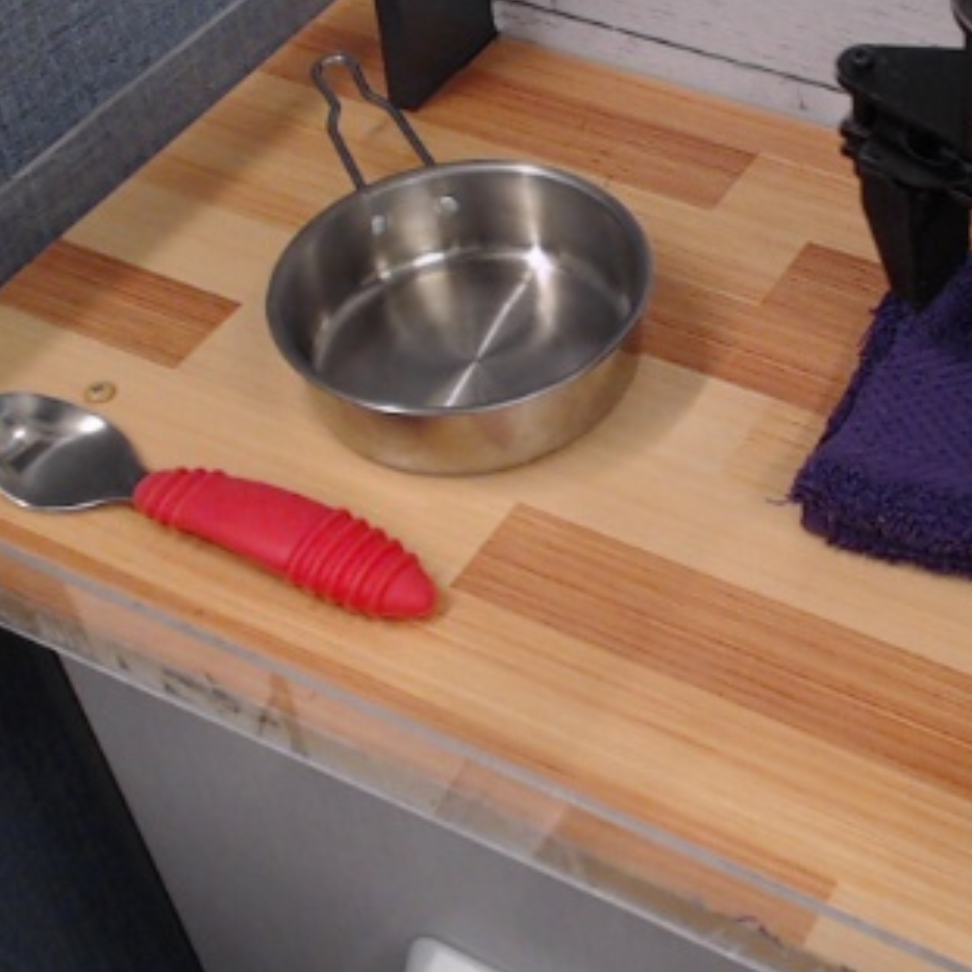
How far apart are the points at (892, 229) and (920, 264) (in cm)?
1.3
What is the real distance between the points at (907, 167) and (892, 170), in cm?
0.4
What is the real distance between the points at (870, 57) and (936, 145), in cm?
2.5
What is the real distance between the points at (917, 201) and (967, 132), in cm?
3.0
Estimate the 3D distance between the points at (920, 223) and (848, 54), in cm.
4.3
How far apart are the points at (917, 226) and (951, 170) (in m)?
0.017
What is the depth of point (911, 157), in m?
0.432
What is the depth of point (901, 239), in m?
0.448
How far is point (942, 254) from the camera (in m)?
0.466
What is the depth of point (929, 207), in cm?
44.5
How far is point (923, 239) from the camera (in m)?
0.450
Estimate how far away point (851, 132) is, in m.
0.444
